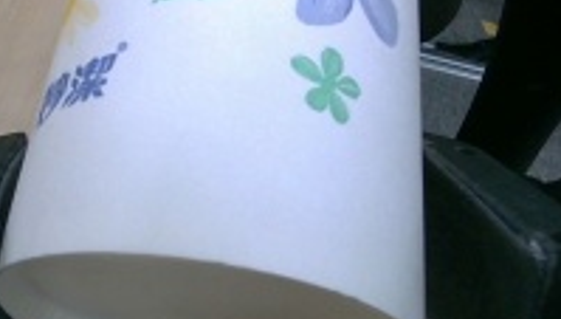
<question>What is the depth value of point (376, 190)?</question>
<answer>6.6 cm</answer>
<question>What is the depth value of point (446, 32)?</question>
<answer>157.3 cm</answer>
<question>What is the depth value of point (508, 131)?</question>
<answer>49.3 cm</answer>
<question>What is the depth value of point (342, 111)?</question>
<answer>6.7 cm</answer>
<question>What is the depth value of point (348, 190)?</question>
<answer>6.4 cm</answer>
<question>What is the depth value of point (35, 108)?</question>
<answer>24.8 cm</answer>
